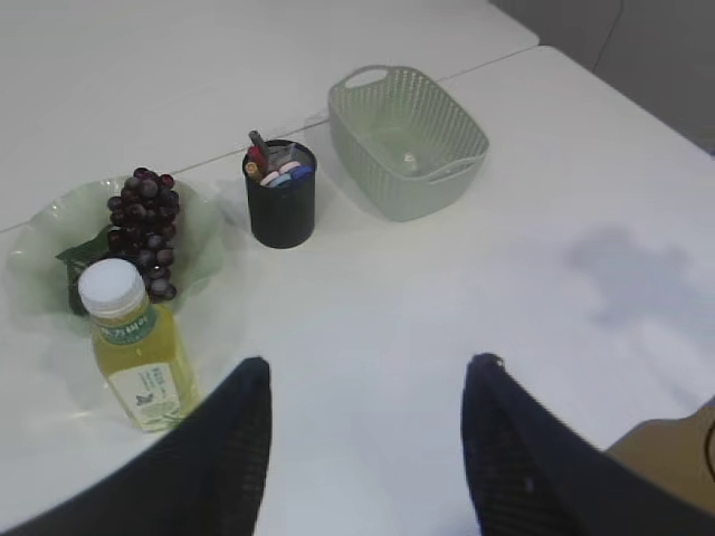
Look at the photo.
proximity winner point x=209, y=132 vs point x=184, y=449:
Point x=184, y=449.
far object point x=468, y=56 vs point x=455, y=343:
Point x=468, y=56.
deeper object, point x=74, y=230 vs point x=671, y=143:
Point x=671, y=143.
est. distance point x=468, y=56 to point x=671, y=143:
356 mm.
